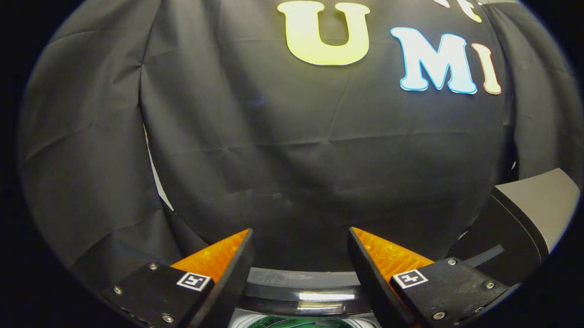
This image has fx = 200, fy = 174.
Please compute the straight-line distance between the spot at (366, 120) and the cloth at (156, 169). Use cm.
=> 70.7
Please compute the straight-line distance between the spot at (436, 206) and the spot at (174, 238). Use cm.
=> 102.9
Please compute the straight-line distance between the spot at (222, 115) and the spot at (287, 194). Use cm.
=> 35.9
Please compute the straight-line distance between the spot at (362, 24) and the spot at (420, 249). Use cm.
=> 116.9
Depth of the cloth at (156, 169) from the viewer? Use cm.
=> 52.4
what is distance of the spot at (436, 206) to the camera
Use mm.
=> 664
